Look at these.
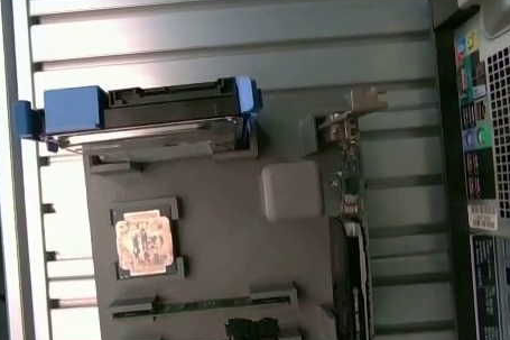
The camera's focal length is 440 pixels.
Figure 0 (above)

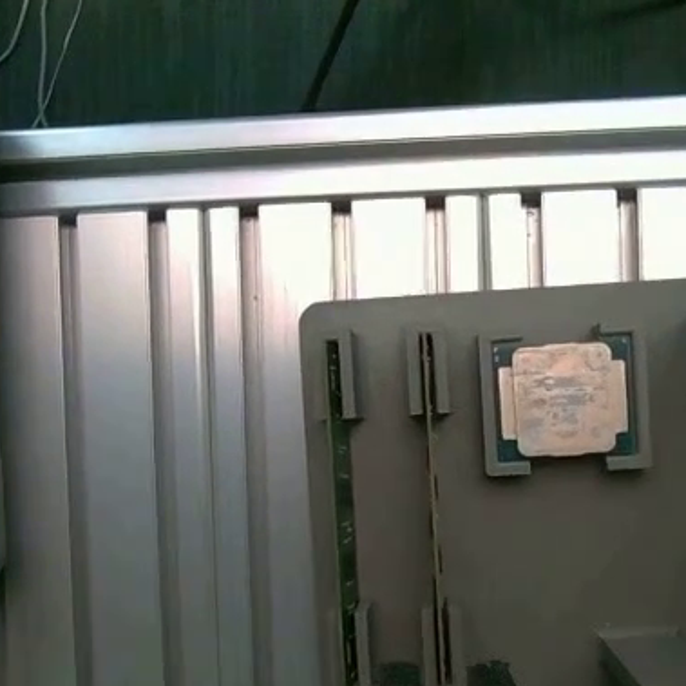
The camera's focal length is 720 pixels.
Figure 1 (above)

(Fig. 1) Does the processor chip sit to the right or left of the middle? right
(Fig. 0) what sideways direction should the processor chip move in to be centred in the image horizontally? right
